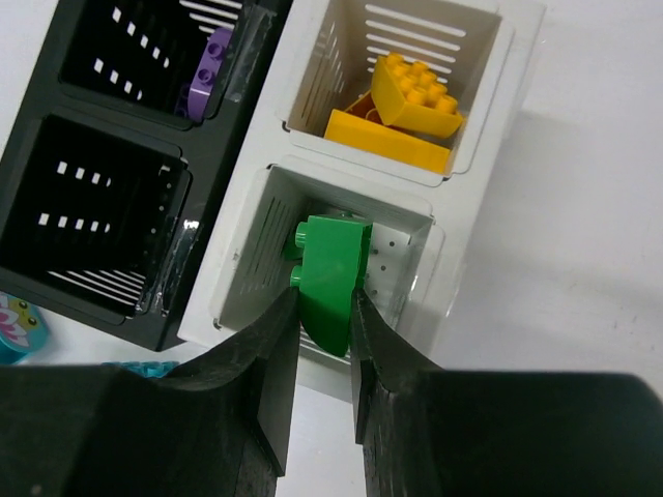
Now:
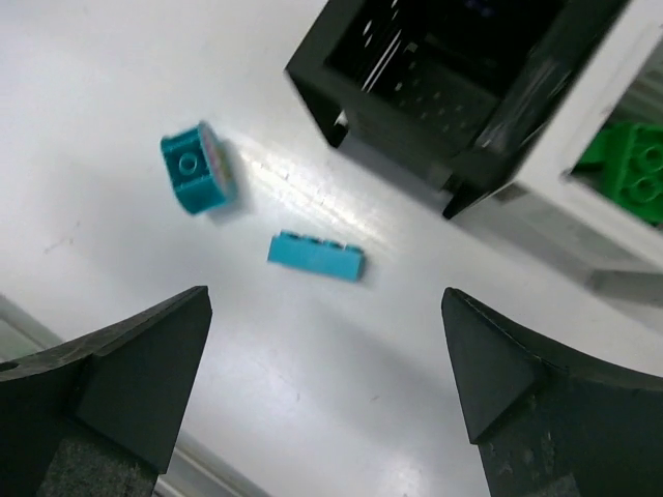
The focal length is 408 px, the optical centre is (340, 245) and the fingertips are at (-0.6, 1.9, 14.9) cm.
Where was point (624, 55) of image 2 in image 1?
[241, 205]
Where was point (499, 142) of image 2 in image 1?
[157, 303]
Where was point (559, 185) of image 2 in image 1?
[216, 330]
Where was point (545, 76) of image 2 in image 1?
[181, 234]
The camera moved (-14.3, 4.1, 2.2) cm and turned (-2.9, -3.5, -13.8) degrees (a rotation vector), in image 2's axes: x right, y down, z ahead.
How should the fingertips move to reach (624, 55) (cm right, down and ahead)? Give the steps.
Match in image 1: (241, 205)
Lens distortion: small
With the camera's turn undone = (241, 205) rotated by (2.9, 3.5, 13.8) degrees = (281, 165)
Disparity in x = 281 - 624 = -343 px
Pixels from centre = 281 - 340 = -59 px
Depth = (focal length * move right - pixels from centre * move ahead) / disparity = (408 * (-14.3) - (-59) * 2.2) / (-343) = (-5834.4 - (-129.8)) / (-343) = -5704.6 / (-343) = 16.6 cm
Right of the camera ~ 11.7 cm
Down from the camera ~ -7.9 cm
Offset = (right, down, depth) - fingertips = (11.7, -7.9, 16.6) - (-0.6, 1.9, 14.9) = (12.3, -9.8, 1.7) cm
Between the fingers? no
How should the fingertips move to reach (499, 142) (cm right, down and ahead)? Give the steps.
Match in image 1: (157, 303)
Lens distortion: small
With the camera's turn undone = (157, 303) rotated by (2.9, 3.5, 13.8) degrees = (181, 240)
Disparity in x = 181 - 499 = -318 px
Pixels from centre = 181 - 340 = -159 px
Depth = (focal length * move right - pixels from centre * move ahead) / disparity = (408 * (-14.3) - (-159) * 2.2) / (-318) = (-5834.4 - (-349.8)) / (-318) = -5484.6 / (-318) = 17.2 cm
Right of the camera = (x - centre x) * depth / focal length = (499 - 340) * 17.2 / 408 = 6.7 cm
Down from the camera = (y - centre y) * depth / focal length = (142 - 245) * 17.2 / 408 = -4.3 cm
Offset = (right, down, depth) - fingertips = (6.7, -4.3, 17.2) - (-0.6, 1.9, 14.9) = (7.3, -6.2, 2.3) cm
Between the fingers? no
